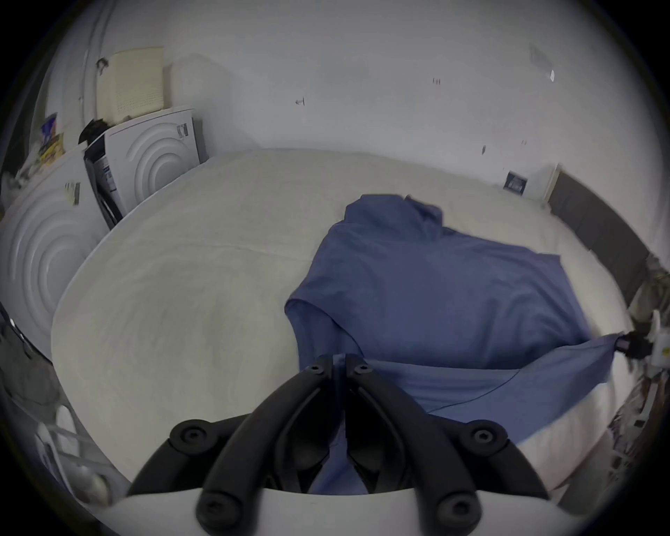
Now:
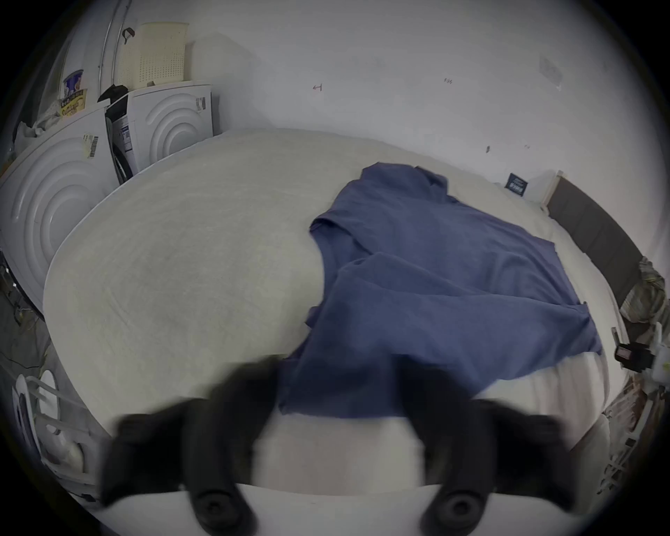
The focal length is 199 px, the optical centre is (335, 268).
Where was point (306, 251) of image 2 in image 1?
[281, 339]
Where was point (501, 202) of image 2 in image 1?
[502, 215]
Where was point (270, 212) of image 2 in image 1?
[245, 284]
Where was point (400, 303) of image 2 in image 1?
hidden
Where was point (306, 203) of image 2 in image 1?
[282, 267]
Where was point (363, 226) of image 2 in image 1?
[343, 298]
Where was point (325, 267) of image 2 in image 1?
[301, 360]
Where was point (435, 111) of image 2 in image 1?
[425, 114]
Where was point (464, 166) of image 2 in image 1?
[460, 170]
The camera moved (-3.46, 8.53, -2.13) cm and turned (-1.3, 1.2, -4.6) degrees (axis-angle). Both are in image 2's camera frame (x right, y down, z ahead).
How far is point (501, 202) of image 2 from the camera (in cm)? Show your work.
In image 1: (502, 215)
Lens distortion: too large to triangulate
Estimated depth ≈ 53.4 cm
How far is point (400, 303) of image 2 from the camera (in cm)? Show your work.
In image 1: hidden, so can't triangulate
Estimated depth ≈ 17.5 cm
